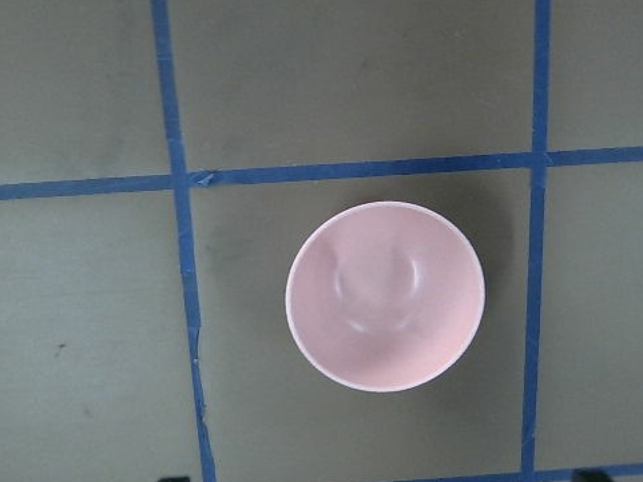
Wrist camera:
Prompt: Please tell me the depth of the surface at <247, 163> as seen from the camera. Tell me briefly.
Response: Maybe 0.403 m.

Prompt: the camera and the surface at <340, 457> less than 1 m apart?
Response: yes

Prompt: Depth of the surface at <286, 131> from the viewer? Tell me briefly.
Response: I'd say 0.400 m.

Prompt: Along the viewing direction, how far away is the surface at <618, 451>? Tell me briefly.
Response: 0.453 m or so.

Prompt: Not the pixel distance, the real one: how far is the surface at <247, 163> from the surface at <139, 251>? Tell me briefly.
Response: The distance is about 0.094 m.

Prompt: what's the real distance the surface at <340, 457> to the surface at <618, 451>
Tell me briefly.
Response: Best guess: 0.207 m.

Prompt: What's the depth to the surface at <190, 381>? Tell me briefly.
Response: The surface at <190, 381> sits about 0.435 m away.

